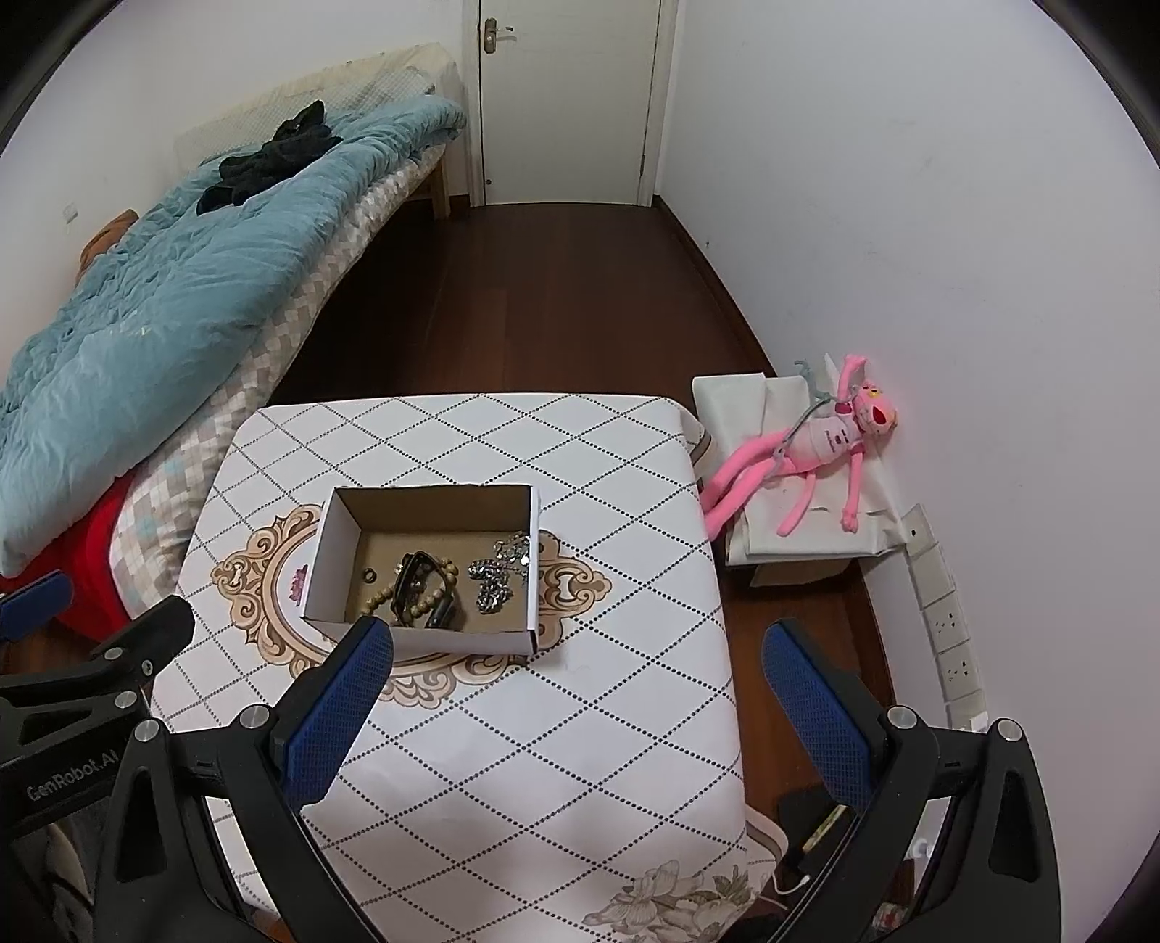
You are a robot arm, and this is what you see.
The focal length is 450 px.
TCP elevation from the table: 23.2 cm
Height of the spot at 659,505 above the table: 0.0 cm
